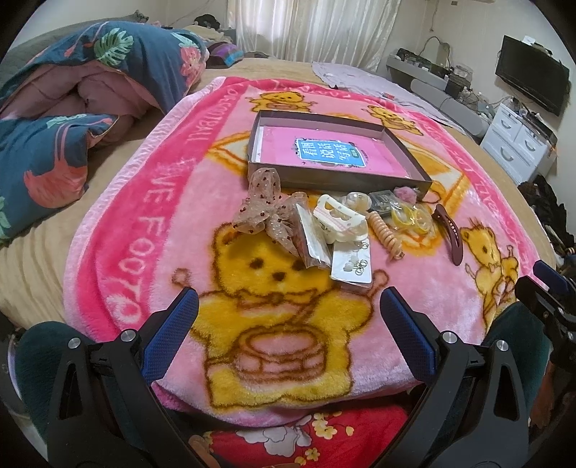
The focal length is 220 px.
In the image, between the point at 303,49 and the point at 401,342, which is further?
the point at 303,49

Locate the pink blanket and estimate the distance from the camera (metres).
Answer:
[144, 223], 0.247 metres

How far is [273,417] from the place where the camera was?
0.16 meters

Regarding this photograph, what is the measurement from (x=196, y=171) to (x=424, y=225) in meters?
0.35

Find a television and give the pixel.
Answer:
(532, 88)

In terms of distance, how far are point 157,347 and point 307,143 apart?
41.3 cm

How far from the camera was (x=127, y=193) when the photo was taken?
272 mm

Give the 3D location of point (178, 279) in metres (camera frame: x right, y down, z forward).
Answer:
(-0.110, 0.051, 0.200)

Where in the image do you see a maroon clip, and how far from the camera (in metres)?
(459, 253), 0.249 metres

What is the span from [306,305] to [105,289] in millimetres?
214

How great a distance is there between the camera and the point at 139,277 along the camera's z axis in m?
0.20

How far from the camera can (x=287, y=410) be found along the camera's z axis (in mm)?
164

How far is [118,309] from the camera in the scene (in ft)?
0.54

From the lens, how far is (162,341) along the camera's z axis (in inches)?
2.72

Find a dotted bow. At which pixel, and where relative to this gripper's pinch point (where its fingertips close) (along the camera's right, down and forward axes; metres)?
[266, 209], offset (-0.020, -0.055, 0.090)

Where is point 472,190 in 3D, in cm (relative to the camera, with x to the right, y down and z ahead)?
(47.0, -9.7, 41.1)

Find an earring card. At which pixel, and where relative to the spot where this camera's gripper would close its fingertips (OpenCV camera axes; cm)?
(351, 266), offset (6.3, 0.2, 8.0)

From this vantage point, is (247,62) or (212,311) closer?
(212,311)

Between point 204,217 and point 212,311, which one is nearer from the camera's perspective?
point 212,311

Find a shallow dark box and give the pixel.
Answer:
[334, 176]

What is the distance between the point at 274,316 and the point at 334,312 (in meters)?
0.06

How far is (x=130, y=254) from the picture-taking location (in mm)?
213

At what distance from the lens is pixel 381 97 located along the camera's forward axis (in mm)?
794
